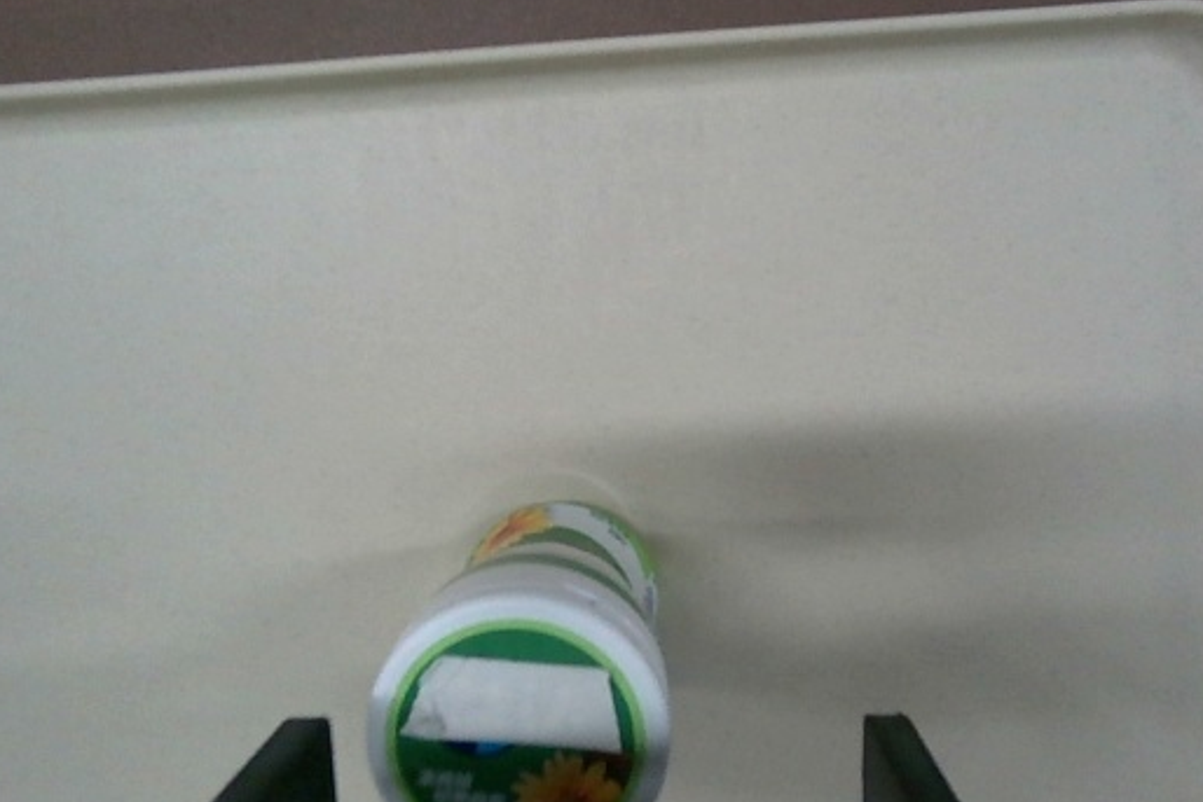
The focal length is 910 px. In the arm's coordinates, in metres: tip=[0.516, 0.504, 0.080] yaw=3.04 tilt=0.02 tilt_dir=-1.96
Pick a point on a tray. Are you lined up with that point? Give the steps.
Tray: pixel (953, 316)
Spot straight below the gripper: (603, 712)
Error right in the image ~ 0.088 m
Error up in the image ~ 0.068 m
Image right, in the arm's axes = (cos(yaw), sin(yaw)) = (cos(3.04), sin(3.04)) = (-0.995, 0.101)
Image up, in the arm's axes = (-sin(yaw), cos(yaw)) = (-0.101, -0.995)
Move = error right * image right + error up * image up = 0.088 * (-0.995, 0.101) + 0.068 * (-0.101, -0.995) = (-0.094, -0.059) m
New position = tip + move = (0.516, 0.504) + (-0.094, -0.059) = (0.422, 0.445) m
Distance to move = sqrt((-0.094)**2 + (-0.059)**2) = 0.111 m
Lined up (within 0.02 m)? 0.111 >= 0.02, so no
